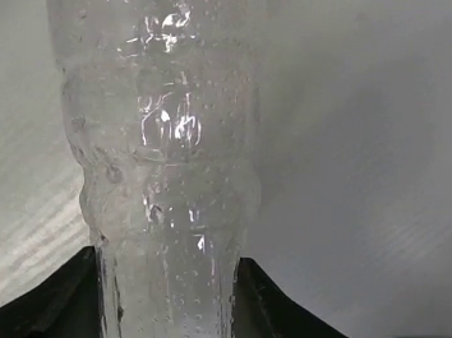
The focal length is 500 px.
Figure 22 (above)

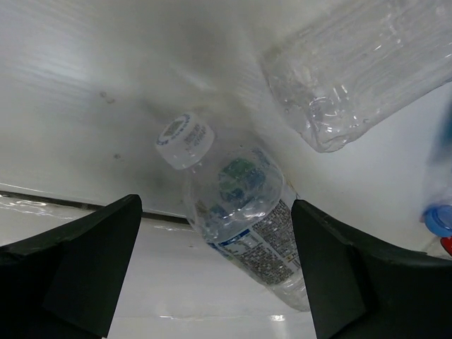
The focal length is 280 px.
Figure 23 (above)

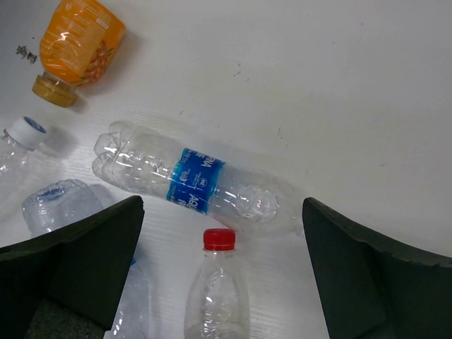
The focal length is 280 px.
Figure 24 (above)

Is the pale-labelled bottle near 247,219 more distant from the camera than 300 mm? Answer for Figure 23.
no
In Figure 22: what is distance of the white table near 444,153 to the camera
232 mm
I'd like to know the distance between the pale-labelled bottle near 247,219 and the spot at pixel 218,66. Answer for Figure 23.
92 mm
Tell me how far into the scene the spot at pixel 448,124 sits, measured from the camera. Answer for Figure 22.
232 mm
